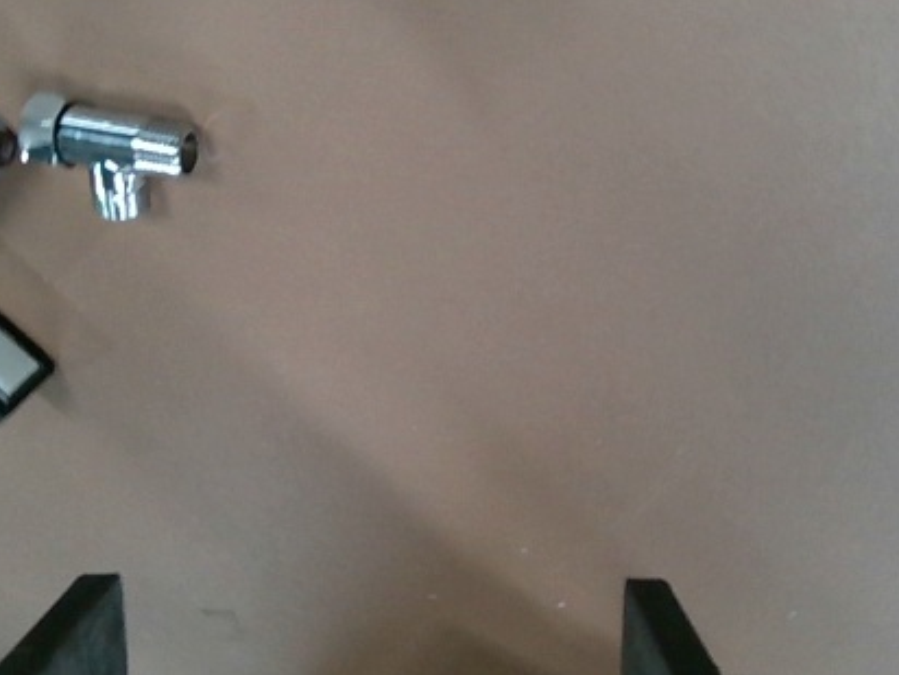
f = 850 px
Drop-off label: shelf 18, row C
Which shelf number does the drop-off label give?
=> Shelf 18
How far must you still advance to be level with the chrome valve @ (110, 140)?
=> ~130 millimetres
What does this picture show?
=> A shiny chrome T-shaped fitting lies on a plain brownish surface, with a dark-edged object partly visible at the left and two dark gripper fingers at the bottom.
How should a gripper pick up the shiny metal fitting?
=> Grip it firmly across its smooth cylindrical body, since the polished surface could slip.
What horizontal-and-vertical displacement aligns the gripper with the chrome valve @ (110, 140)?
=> left: 96 millimetres, then up: 106 millimetres
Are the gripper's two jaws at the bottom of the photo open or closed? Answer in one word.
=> Open
